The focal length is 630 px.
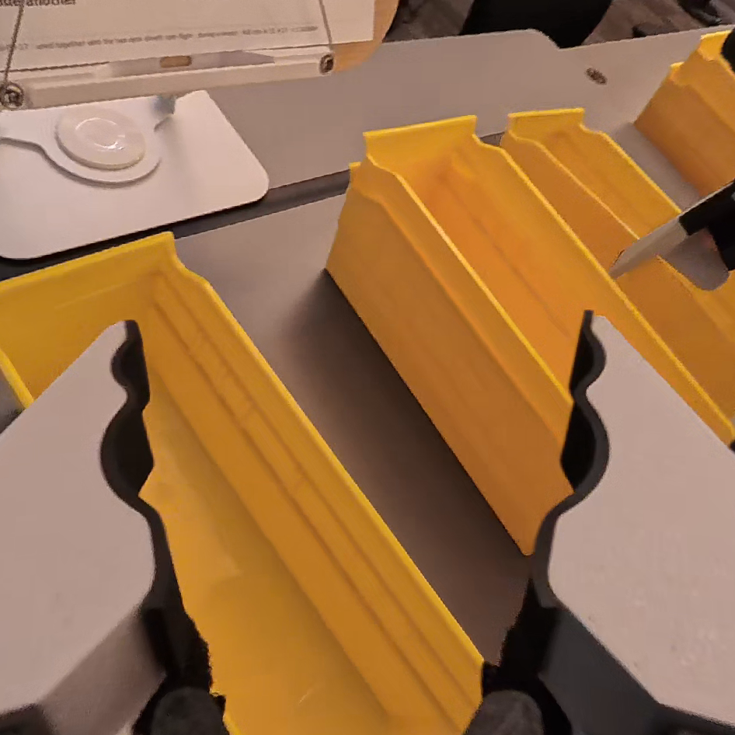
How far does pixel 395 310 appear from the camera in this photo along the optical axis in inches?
17.27

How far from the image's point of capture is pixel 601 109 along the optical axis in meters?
0.825

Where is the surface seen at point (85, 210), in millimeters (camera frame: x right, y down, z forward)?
(-199, -111, 438)

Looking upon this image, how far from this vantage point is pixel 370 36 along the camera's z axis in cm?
42.4

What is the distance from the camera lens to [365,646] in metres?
0.335

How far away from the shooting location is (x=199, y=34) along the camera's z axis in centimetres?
34.5

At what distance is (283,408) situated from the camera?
311 mm

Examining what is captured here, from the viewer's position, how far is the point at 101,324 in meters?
0.345

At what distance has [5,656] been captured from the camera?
0.065 m

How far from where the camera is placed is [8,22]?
283 millimetres
